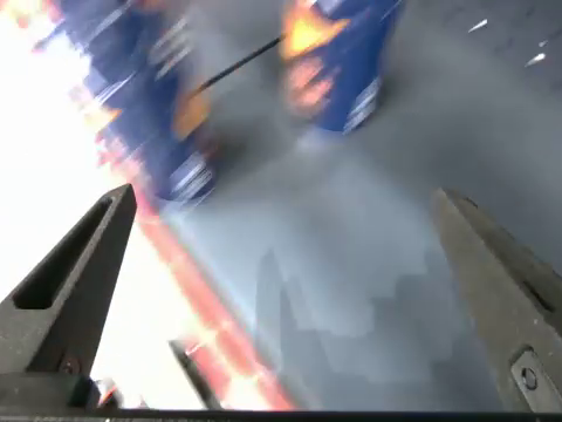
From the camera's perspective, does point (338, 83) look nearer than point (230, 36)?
Yes

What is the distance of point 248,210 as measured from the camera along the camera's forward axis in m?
0.262

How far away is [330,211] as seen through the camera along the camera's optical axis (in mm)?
262

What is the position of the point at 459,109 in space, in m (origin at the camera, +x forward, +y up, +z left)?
(0.302, 0.076, -0.134)

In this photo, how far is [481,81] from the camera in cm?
31.4

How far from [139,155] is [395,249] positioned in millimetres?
164

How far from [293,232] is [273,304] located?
0.160 ft

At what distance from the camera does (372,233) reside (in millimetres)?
255

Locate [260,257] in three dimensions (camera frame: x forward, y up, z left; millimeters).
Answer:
(247, -30, 14)

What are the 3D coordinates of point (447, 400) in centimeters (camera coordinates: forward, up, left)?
(21.3, -10.1, -8.9)

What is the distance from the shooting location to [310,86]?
0.802 feet

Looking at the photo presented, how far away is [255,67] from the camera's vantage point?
1.052 feet

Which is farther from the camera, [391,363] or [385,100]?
[385,100]

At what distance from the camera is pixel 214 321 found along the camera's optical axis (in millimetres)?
231

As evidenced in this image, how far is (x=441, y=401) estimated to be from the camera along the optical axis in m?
0.213

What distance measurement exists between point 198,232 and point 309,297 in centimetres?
8.3

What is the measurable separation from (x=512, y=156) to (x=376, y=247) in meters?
0.124

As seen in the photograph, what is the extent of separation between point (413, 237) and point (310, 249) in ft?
0.218

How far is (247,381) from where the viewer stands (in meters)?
0.230

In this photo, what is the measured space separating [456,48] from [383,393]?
0.273 metres

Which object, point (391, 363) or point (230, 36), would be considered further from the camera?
point (230, 36)
